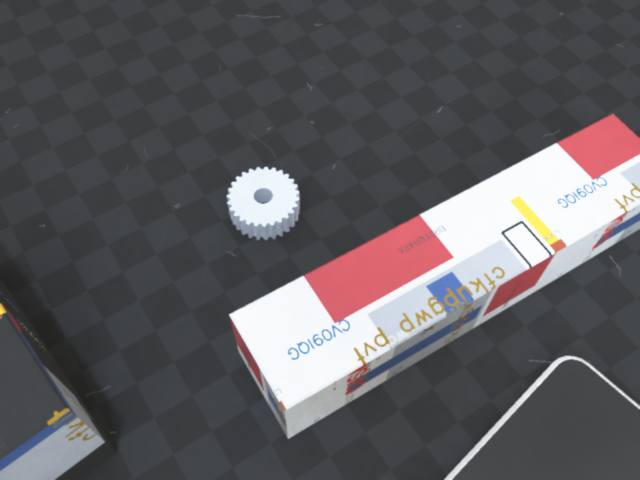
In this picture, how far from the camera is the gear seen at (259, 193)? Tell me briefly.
About 0.32m from the camera.
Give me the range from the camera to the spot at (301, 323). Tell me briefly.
Depth: 0.25m.
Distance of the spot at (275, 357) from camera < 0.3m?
yes
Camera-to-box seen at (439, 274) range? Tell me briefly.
Estimated at 0.26m.
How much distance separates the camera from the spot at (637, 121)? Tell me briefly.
Depth: 0.36m.
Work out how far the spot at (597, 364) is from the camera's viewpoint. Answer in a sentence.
I'd say 0.29m.
